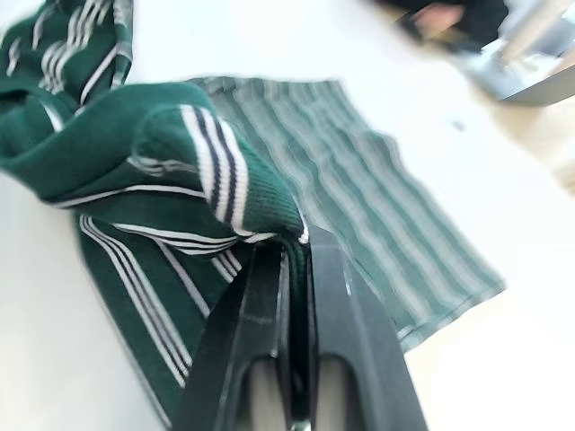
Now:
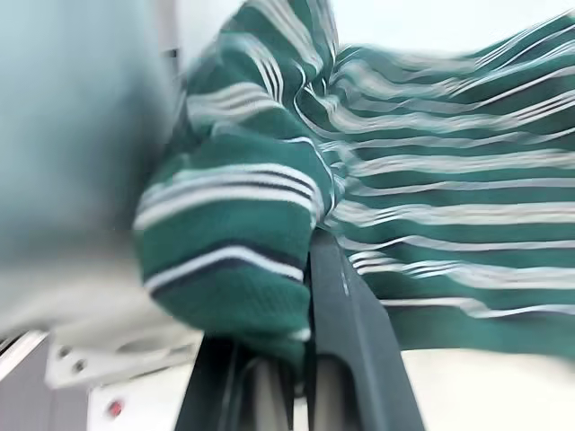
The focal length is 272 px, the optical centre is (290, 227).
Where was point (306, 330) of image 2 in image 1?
moved
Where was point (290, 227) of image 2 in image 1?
moved
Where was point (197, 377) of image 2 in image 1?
on the gripper
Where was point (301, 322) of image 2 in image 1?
moved
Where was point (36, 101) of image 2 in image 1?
out of view
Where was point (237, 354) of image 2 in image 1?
on the gripper
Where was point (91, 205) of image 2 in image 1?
out of view
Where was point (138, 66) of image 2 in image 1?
out of view
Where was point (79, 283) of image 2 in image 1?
out of view
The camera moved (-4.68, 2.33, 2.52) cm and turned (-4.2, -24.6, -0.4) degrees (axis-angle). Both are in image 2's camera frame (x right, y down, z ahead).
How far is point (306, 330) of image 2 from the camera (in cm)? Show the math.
Same point in image 1: it moved, so can't triangulate
Depth by eye ≈ 5.5 cm
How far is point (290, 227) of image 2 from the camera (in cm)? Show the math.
Same point in image 1: it moved, so can't triangulate
Depth by eye ≈ 6.2 cm
